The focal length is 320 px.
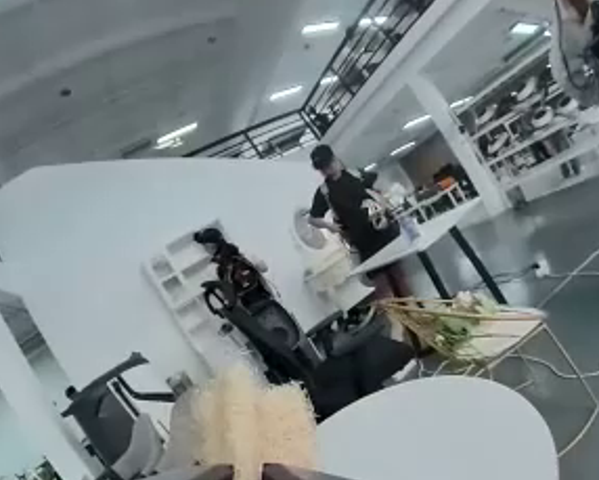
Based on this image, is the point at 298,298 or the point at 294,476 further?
the point at 298,298

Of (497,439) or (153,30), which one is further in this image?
(153,30)

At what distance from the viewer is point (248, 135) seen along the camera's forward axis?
649.9 cm

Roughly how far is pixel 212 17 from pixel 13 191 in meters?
4.818

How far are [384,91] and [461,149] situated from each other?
1.560m

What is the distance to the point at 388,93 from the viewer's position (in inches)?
204.44

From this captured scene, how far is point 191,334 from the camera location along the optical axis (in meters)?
3.106

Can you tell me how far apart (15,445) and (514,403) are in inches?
239.46

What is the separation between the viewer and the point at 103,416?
160.4 centimetres

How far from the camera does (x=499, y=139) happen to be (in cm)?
430.7

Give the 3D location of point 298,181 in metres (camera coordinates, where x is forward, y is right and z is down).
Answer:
(4.539, -0.007, -0.823)

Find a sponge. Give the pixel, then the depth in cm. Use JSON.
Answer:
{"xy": [239, 420], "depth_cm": 10.9}

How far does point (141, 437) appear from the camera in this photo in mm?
1214

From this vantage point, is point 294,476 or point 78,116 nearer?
point 294,476

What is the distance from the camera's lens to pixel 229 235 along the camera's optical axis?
378.9cm

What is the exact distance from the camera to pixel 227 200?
13.012 ft

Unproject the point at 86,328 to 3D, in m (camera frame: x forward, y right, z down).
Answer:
(2.816, -2.258, 0.866)

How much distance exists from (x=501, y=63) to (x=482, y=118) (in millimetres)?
1005
